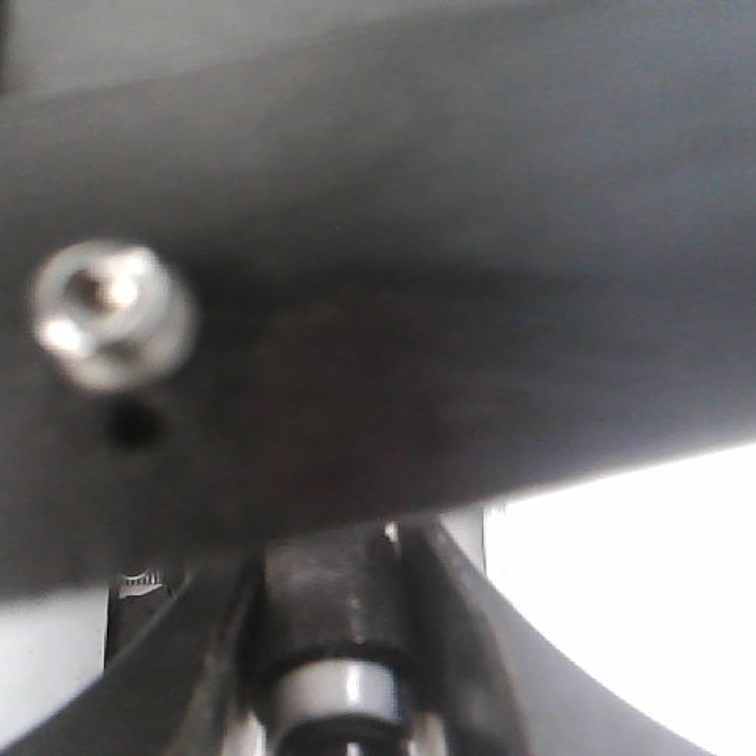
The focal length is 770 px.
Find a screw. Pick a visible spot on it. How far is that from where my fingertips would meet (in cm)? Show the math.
Where the fingertips would meet: at (341, 572), depth ≈ 11.7 cm
Screw: at (114, 312), depth ≈ 13.6 cm
Forward = object depth - fingertip depth = 13.6 - 11.7 = 1.9 cm
Right of the fingertips ≈ -3.9 cm
Down from the fingertips ≈ -4.0 cm
Distance = √(forward² + right² + down²) = √(1.9² + (-3.9)² + (-4.0)²) = 5.9 cm
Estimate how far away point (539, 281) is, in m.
0.127
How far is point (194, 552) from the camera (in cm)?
11.5
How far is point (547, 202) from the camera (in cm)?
13.5
